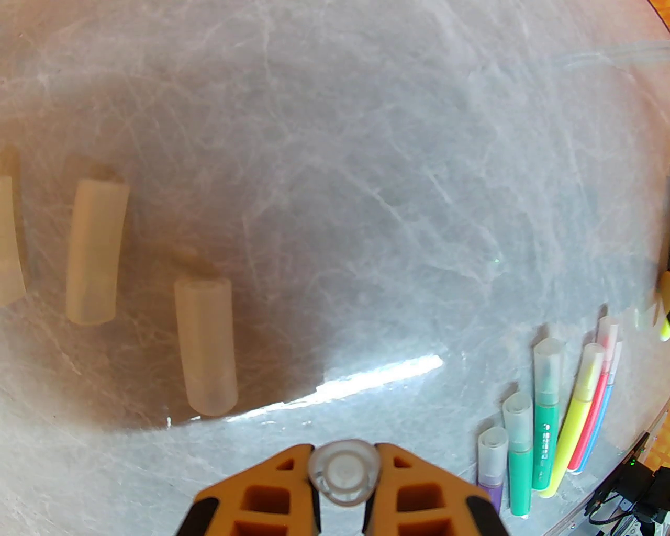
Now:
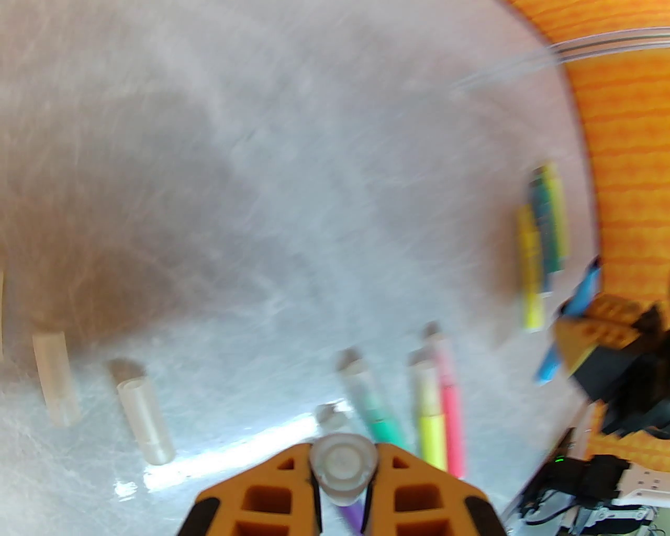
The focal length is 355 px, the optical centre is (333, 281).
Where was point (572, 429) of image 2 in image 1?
[647, 434]
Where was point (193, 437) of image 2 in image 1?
[375, 418]
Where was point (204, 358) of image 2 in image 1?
[415, 324]
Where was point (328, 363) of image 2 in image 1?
[524, 338]
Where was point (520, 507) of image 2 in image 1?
[587, 504]
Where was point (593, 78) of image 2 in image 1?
out of view
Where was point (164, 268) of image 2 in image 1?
[387, 204]
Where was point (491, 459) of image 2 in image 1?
[593, 454]
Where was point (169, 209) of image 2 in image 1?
[399, 130]
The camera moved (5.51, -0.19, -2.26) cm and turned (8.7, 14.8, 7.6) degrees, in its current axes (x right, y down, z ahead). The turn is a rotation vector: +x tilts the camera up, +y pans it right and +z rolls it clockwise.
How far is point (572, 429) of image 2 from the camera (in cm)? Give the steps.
Match in image 1: (647, 434)
Lens distortion: too large to triangulate
Depth: about 48.3 cm
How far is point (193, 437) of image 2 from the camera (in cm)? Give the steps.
Match in image 1: (375, 418)
Lens distortion: too large to triangulate
Depth: about 13.7 cm
